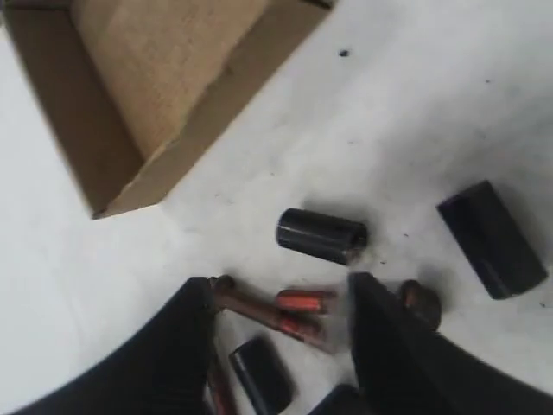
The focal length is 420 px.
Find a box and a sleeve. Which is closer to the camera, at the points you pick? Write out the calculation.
Box: pixel (156, 86), depth ≈ 23.4 cm
Sleeve: pixel (321, 236), depth ≈ 16.6 cm
Compare the depths: 16.6 < 23.4
Closer: sleeve
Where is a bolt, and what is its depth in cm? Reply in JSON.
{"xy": [275, 312], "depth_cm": 20.0}
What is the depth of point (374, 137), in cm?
16.3
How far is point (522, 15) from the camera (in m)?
0.131
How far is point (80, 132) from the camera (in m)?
0.245
